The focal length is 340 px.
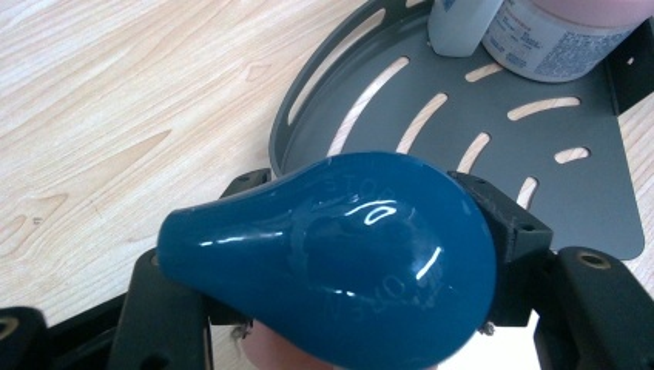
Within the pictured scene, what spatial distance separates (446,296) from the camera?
62mm

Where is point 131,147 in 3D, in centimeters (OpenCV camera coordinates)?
(-12.8, -2.5, 21.8)

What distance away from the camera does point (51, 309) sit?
0.18 metres

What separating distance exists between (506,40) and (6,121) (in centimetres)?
34.3

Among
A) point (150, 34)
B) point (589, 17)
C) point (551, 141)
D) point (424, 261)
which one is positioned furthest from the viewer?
point (150, 34)

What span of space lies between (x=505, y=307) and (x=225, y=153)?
18.2 cm

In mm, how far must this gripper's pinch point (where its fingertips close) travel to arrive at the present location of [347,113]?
128

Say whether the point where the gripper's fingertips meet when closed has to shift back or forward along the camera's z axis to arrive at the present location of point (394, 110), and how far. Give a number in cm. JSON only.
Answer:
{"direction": "forward", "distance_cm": 11.7}

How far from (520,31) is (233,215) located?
231 millimetres

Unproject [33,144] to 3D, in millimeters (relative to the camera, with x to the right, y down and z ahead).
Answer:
(-193, -27, 218)

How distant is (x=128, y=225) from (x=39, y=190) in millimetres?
64

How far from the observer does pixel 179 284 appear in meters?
0.07

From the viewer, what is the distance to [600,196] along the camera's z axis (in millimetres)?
207

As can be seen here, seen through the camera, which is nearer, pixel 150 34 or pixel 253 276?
pixel 253 276

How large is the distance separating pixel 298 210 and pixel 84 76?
0.26 metres

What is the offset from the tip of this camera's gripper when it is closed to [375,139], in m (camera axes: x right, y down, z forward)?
(0.022, -0.038, 0.108)

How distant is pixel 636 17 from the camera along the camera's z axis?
0.19 metres

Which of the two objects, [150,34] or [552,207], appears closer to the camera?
[552,207]

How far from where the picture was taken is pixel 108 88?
0.772 ft

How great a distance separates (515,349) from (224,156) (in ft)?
0.66

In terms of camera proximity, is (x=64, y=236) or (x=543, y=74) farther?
(x=543, y=74)

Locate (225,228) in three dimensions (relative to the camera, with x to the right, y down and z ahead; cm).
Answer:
(-2.0, 0.9, 6.7)

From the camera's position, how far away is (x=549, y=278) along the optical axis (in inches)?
2.86

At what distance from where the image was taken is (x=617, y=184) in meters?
0.21

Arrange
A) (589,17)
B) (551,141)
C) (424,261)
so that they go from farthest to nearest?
(551,141) → (589,17) → (424,261)

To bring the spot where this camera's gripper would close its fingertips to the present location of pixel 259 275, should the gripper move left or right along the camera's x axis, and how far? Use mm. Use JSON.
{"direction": "left", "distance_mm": 22}

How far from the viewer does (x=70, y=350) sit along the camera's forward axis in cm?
6.5
